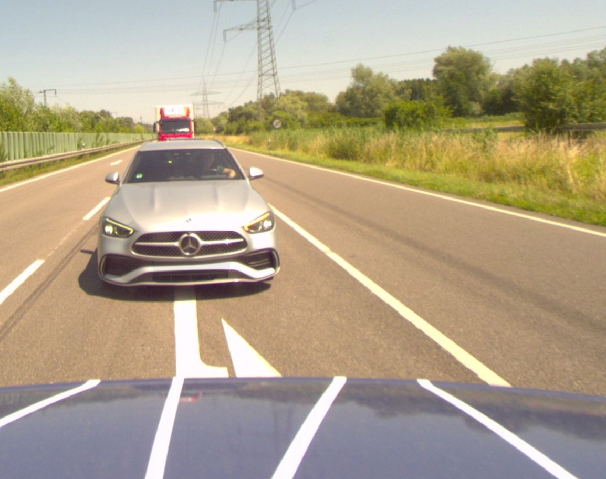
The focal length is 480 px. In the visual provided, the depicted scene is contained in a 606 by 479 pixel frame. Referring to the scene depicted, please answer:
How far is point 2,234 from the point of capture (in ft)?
25.2

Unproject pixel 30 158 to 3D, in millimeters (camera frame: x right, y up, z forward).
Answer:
(-12508, 3440, 19588)

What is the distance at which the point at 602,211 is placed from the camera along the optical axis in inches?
383

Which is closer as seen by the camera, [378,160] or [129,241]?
[129,241]

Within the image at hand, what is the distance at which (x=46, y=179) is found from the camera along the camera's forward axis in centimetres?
1724

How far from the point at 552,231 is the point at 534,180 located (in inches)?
184

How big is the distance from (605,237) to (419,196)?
4.40 m

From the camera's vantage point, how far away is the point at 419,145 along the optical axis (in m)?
17.8

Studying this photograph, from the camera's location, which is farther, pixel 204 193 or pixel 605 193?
pixel 605 193

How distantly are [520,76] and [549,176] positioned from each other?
14988mm

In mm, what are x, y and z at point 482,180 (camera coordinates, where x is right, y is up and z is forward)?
(4442, 1675, 14078)

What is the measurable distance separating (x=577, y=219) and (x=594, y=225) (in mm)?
279

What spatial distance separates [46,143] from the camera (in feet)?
73.5

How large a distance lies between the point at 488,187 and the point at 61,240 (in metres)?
10.4

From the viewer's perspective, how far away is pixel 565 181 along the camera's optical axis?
468 inches

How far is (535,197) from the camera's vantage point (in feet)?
33.7

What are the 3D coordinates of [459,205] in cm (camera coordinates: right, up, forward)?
(302, 81, 1104)

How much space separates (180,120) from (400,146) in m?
15.3

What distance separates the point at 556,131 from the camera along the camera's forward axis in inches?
931

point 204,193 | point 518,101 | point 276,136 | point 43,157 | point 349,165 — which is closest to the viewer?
point 204,193

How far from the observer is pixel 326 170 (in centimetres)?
1953

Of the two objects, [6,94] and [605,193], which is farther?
[6,94]

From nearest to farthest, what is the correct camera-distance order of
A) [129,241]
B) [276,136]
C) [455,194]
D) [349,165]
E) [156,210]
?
1. [129,241]
2. [156,210]
3. [455,194]
4. [349,165]
5. [276,136]
